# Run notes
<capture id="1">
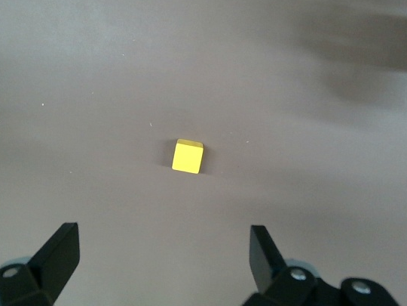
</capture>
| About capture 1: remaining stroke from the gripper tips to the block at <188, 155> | 0.365 m. |
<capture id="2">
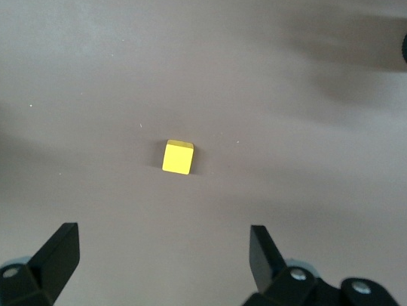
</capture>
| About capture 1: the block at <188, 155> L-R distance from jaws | Right 0.018 m. |
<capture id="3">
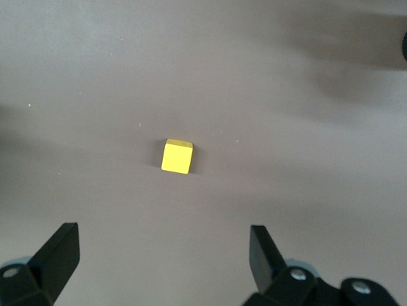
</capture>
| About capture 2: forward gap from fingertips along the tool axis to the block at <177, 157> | 0.363 m. |
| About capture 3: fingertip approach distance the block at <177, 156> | 0.361 m. |
